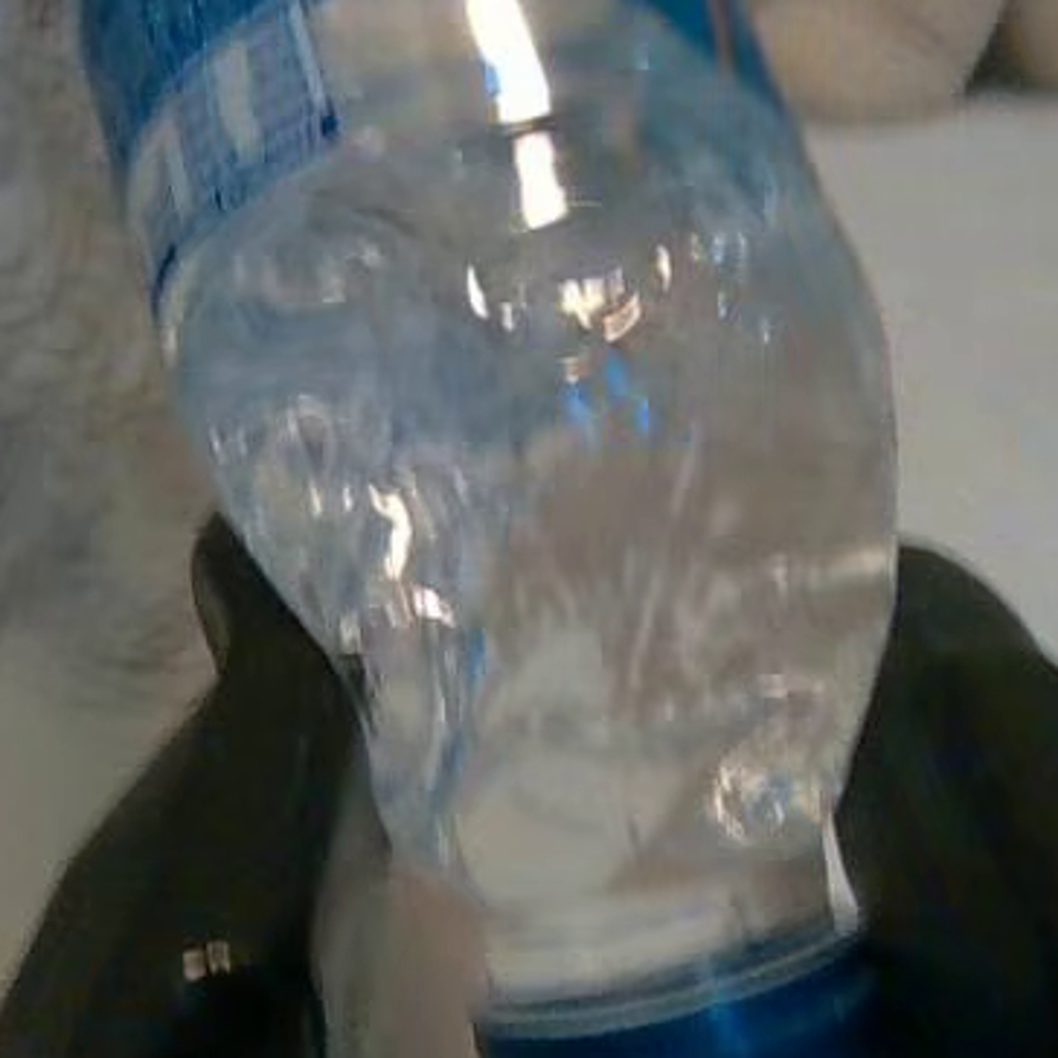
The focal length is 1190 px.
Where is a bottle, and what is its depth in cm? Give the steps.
Pixel: (518, 315)
Edges: (254, 550), (864, 285)
Apparent span = sqrt((864 - 254)^2 + (550 - 285)^2) = 665 px
Actual span: about 5.0 cm
Depth = focal length * actual span / apparent span = 1190 * 5.0 / 665 = 8.9 cm
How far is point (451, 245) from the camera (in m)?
0.09
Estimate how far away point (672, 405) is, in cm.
8.0
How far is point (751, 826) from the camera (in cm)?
7.7
